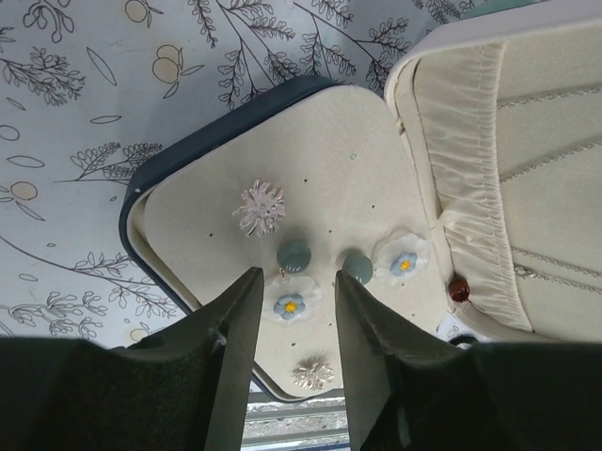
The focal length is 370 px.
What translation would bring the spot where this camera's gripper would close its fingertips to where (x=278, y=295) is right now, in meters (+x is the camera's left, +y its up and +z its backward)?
(0.007, -0.009, -0.009)

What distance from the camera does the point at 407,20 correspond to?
0.15 metres

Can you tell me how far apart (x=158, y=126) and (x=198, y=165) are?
0.114 ft

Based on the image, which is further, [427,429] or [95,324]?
[95,324]

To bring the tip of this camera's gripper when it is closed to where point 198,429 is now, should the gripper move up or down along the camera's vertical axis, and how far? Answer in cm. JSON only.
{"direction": "down", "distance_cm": 2.0}

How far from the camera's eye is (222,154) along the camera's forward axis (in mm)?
125

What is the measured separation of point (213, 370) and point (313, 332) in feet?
0.37

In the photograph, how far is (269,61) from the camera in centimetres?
14.5

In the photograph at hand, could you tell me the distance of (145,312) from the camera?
0.18 m

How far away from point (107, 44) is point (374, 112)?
0.10m

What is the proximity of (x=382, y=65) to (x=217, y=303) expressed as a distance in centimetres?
12.4

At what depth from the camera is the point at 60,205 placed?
0.485ft

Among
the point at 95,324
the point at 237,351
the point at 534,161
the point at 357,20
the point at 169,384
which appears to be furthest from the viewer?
the point at 95,324

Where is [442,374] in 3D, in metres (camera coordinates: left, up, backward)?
(-0.017, -0.017, -0.044)

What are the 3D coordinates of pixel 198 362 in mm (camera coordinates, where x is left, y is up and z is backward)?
(18, -23, -62)

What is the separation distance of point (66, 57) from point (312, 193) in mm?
98

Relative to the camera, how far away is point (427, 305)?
0.20 m

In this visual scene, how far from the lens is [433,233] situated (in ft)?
0.56

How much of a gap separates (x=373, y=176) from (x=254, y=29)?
0.07 m

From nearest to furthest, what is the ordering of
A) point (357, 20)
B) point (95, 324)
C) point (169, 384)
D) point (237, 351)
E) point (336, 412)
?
point (169, 384)
point (237, 351)
point (357, 20)
point (95, 324)
point (336, 412)

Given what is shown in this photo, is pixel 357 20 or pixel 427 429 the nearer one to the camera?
pixel 427 429

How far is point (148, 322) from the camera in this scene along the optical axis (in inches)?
7.44

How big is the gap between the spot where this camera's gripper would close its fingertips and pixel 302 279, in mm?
9

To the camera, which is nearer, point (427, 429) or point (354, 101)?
point (427, 429)

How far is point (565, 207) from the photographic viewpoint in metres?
0.13

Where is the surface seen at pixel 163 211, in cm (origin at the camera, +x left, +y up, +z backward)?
(4.9, 0.7, -12.9)

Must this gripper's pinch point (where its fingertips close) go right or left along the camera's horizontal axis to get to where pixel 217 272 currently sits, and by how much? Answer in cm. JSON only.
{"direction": "left", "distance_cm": 3.0}
